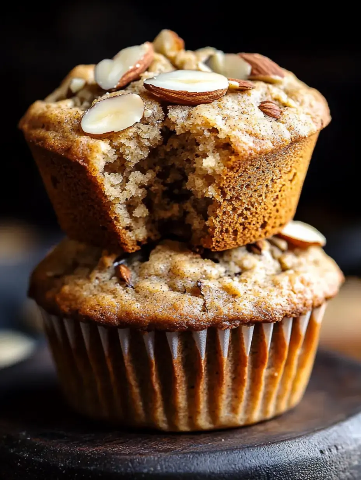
Operator: Please work out how wide the top muffin at (176, 146) is. (in cm) A rough figure will do. Leave out the unit.
Robot: 7
Operator: What is the longest measurement of the toasted almond slice at (187, 86) in cm? A rough figure will do. Leave out the unit.
Robot: 2
